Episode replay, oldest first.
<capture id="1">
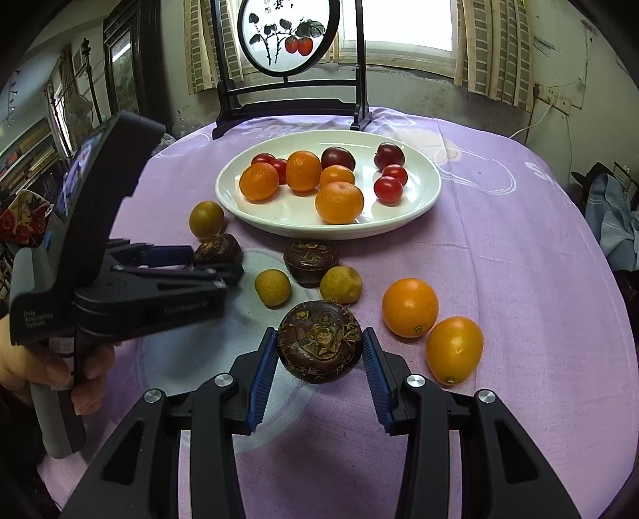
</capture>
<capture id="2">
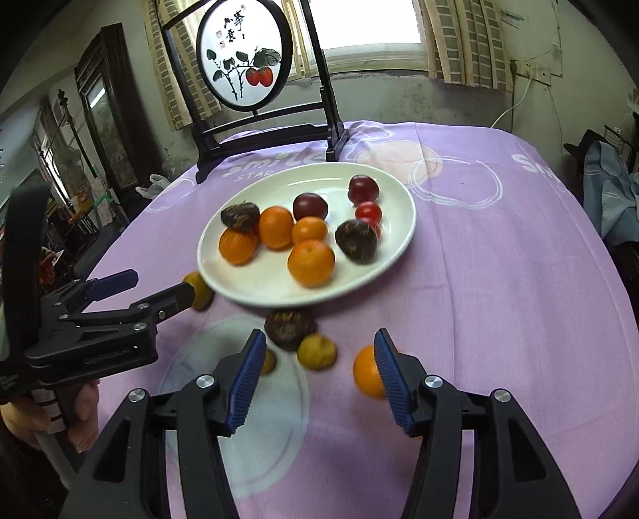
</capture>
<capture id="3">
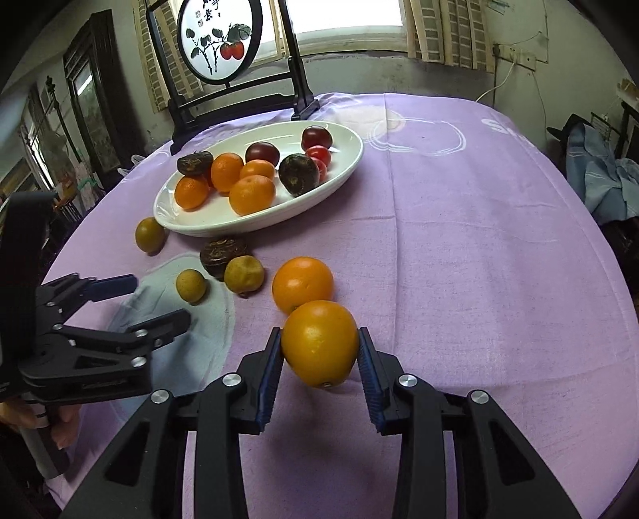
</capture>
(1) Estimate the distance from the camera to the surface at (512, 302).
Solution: 129 mm
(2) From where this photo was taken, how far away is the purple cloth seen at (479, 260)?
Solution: 156 mm
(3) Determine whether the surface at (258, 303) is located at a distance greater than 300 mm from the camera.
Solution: No
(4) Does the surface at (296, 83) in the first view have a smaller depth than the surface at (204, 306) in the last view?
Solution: No
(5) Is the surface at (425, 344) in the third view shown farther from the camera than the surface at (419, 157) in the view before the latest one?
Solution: No
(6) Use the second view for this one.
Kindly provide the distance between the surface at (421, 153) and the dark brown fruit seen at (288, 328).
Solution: 364 mm
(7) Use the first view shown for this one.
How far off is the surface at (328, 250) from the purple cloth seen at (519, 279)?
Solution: 178 mm
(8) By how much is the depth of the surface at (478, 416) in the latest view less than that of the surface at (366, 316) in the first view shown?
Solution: 114 mm
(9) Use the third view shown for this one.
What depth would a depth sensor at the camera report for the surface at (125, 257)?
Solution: 241 mm
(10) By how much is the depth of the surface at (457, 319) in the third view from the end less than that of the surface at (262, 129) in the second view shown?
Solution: 952 mm
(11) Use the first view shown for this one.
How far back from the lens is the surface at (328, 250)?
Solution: 185 mm
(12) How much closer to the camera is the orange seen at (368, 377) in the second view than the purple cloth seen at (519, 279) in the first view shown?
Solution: 25 mm
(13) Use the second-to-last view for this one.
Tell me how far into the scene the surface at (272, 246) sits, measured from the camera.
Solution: 265 mm
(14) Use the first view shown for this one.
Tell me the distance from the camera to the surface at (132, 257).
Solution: 153 mm
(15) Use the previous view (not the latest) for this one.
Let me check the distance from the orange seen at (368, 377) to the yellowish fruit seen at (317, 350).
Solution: 42 mm
